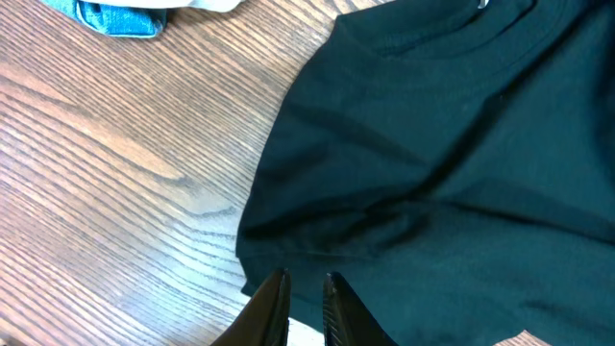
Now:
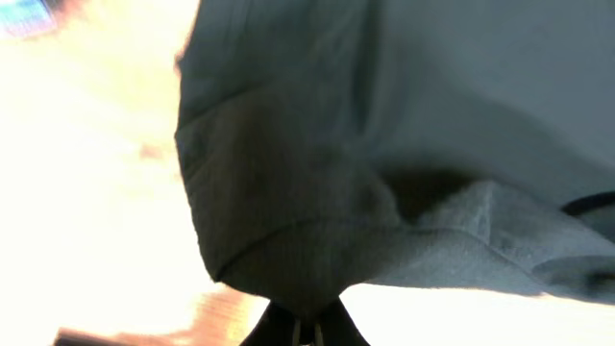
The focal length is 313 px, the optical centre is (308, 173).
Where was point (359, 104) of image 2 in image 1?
[416, 193]
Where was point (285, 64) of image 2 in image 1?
[356, 133]
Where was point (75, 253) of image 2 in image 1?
[66, 254]
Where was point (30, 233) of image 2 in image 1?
[29, 218]
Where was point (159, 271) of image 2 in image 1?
[146, 301]
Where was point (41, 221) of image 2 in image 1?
[47, 209]
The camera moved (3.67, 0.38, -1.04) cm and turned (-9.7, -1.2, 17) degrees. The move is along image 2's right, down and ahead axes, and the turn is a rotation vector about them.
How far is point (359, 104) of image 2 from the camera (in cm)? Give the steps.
In image 1: (416, 193)
Lens distortion: small
With the camera's turn undone = (416, 193) rotated by (9.7, 1.2, -17) degrees = (418, 106)
Parallax in x = 418 - 359 = 59 px
Pixels from centre = 418 - 308 = 110 px
Depth = (focal length * move right - pixels from centre * move ahead) / parallax = (313 * 3.67 - 110 * (-1.04)) / 59 = (1148.71 - (-114.4)) / 59 = 1263.11 / 59 = 21.4 cm
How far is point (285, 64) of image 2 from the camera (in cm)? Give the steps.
In image 1: (356, 133)
Lens distortion: small
With the camera's turn undone = (356, 133) rotated by (9.7, 1.2, -17) degrees = (342, 64)
Parallax in x = 342 - 285 = 57 px
Pixels from centre = 342 - 308 = 34 px
Depth = (focal length * move right - pixels from centre * move ahead) / parallax = (313 * 3.67 - 34 * (-1.04)) / 57 = (1148.71 - (-35.36)) / 57 = 1184.07 / 57 = 20.8 cm
